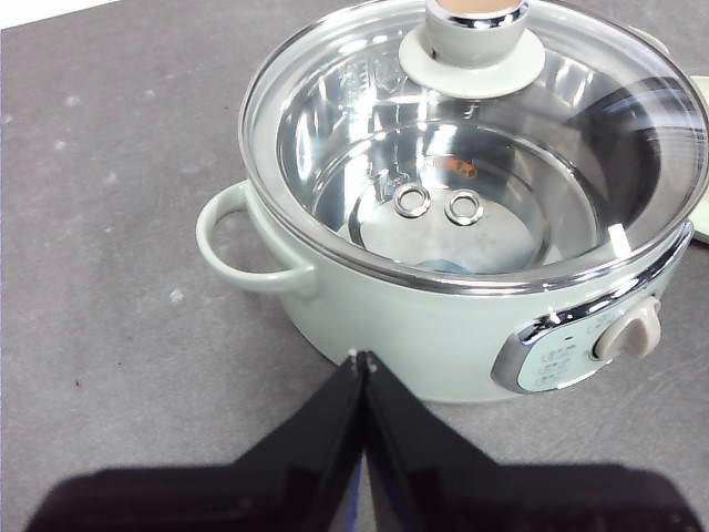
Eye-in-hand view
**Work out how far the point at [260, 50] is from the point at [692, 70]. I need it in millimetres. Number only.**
446

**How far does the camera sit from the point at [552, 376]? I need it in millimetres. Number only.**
251

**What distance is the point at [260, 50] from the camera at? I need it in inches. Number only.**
22.2

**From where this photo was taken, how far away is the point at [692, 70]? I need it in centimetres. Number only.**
49.5

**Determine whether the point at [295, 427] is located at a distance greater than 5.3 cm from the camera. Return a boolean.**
true

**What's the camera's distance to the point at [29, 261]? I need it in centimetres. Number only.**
40.4

